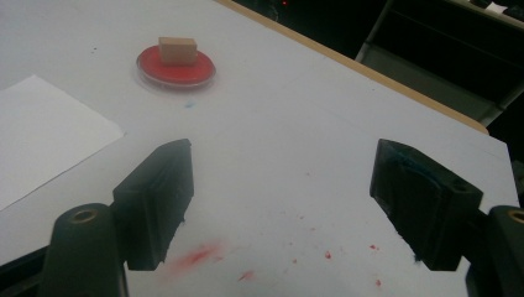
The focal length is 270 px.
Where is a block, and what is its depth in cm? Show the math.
Position in the image: (179, 51)
Edge pixels: (160, 51), (197, 51)
Apparent span = 197 − 160 = 37 px
Physical span ≈ 3.6 cm
Depth = focal length × physical span ÷ apparent span = 270 × 3.6 ÷ 37 = 26.3 cm
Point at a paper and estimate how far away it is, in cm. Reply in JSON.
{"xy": [43, 137], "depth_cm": 19.2}
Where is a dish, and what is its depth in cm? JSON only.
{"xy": [176, 69], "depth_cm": 27.2}
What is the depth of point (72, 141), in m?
0.196
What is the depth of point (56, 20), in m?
0.309
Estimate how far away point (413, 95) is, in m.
0.430
